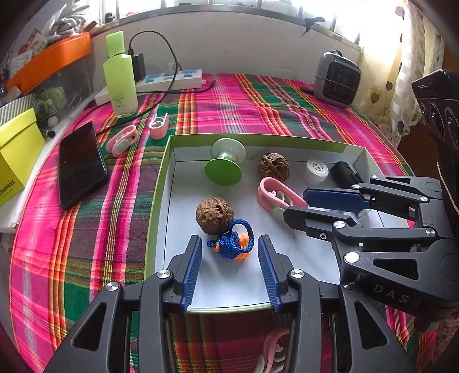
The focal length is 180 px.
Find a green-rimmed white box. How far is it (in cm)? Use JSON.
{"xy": [228, 285], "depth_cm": 11.6}
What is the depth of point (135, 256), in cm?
12.2
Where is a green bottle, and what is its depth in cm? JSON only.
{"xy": [118, 71], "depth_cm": 18.1}
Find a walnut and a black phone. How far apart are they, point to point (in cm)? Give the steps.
Walnut: at (214, 213), depth ≈ 12.2 cm
Black phone: at (82, 170), depth ≈ 15.9 cm
Offset in the image plane ≈ 17.5 cm
Depth offset = 15.9 − 12.2 = 3.7 cm
Straight-line distance = √(offset in the image plane² + depth offset²) = √(17.5² + 3.7²) = 17.9 cm
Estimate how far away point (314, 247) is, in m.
0.137
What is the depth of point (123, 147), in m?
0.186
